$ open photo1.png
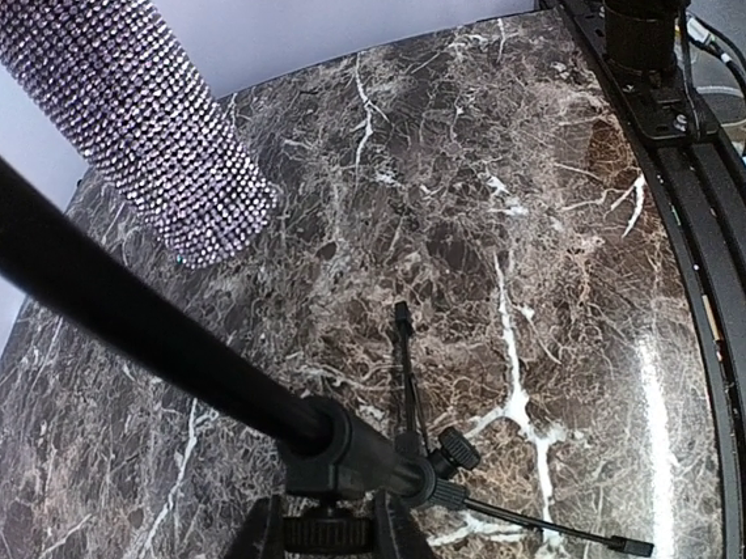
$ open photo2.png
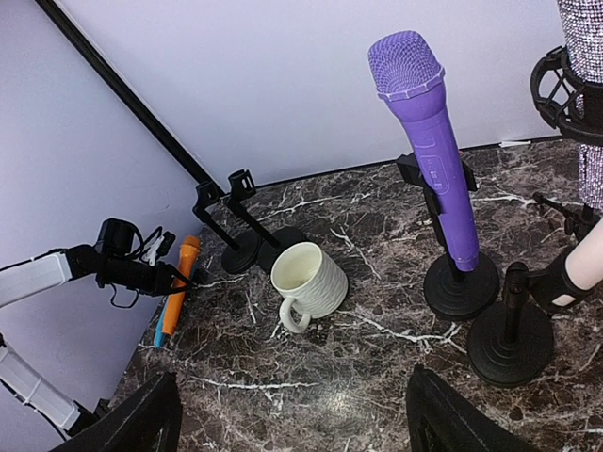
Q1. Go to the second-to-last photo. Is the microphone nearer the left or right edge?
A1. left

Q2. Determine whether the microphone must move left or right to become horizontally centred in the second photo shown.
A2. left

